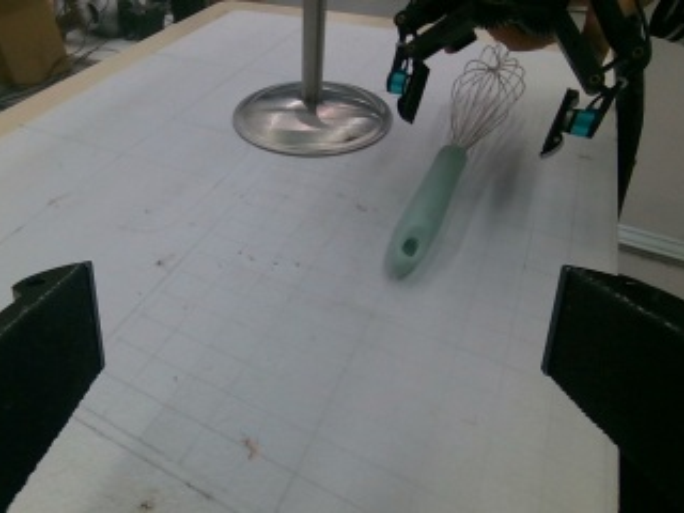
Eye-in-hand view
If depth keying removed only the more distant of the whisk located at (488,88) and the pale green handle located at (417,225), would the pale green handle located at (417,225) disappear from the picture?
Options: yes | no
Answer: no
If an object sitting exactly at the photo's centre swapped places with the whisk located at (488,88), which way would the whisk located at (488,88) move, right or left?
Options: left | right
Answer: left
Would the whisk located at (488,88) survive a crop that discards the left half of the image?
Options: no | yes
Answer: yes
